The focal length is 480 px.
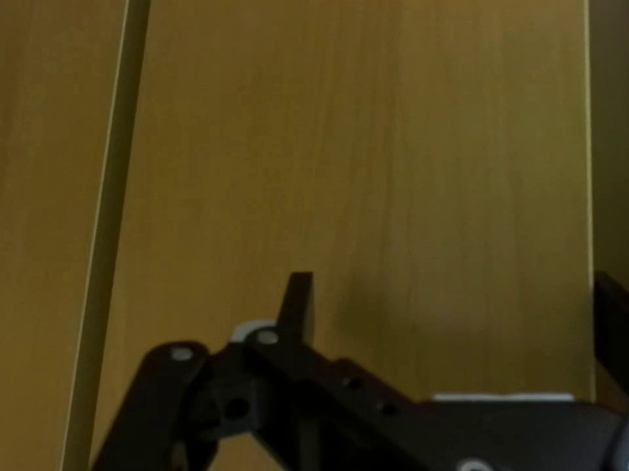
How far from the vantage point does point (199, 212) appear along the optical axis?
214 millimetres

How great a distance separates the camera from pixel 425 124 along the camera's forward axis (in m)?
0.173

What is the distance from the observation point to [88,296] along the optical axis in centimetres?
24.6

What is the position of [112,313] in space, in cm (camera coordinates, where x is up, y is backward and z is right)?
(-3.6, -22.9, -9.3)

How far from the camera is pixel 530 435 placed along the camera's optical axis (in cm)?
8.3

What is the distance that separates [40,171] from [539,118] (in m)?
0.259

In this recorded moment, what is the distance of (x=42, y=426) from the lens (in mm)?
242

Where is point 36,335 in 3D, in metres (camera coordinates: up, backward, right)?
(-0.051, -0.256, -0.141)

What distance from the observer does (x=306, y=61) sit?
202mm

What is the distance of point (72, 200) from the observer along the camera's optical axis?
26.3 cm

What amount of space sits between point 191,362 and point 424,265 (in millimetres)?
88

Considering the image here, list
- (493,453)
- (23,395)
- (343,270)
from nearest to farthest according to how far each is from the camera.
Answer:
(493,453), (343,270), (23,395)

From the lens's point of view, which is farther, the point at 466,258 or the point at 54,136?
the point at 54,136

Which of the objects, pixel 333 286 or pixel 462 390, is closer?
pixel 462 390

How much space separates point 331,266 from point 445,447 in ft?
0.366

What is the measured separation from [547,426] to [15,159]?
31.0cm

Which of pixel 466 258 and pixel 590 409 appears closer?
pixel 590 409

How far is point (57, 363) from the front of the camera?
0.806 ft

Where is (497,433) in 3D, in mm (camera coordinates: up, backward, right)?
(-35, -84, 33)

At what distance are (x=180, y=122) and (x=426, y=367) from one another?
15.6cm

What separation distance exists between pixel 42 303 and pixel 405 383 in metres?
0.198

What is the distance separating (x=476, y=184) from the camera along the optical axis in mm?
160

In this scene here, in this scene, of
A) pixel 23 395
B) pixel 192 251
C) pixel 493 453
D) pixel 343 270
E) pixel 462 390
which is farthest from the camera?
pixel 23 395
